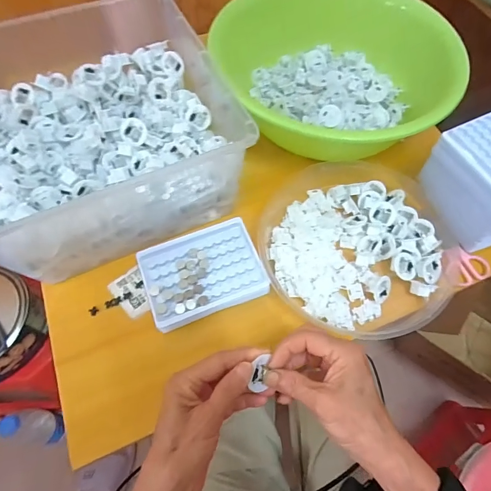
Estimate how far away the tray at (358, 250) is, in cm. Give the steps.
Edges: (256, 247), (458, 247)
Actual span: about 25.7 cm
Span in the image = 458 - 256 = 202 px
Focal length: about 370 px
Distance = focal length * actual span / span in the image = 370 * 25.7 / 202 = 47.1 cm
